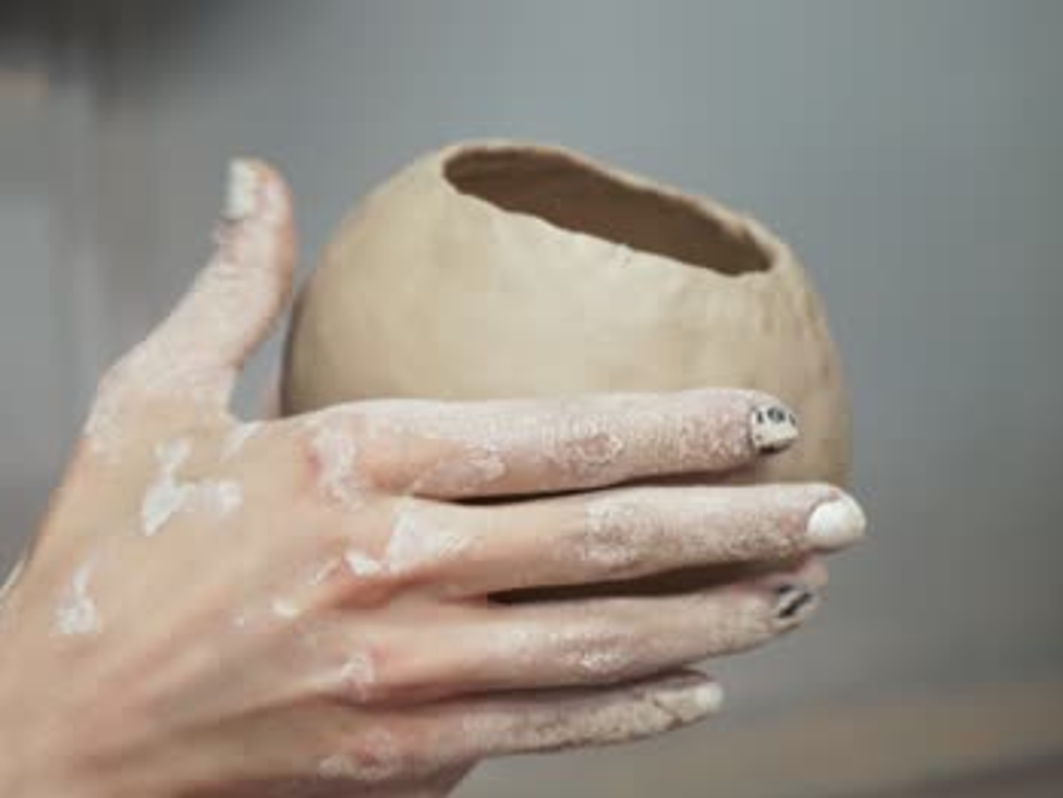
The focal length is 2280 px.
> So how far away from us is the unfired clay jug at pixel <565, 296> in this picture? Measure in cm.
From where the picture was taken, the unfired clay jug at pixel <565, 296> is about 43.9 centimeters away.
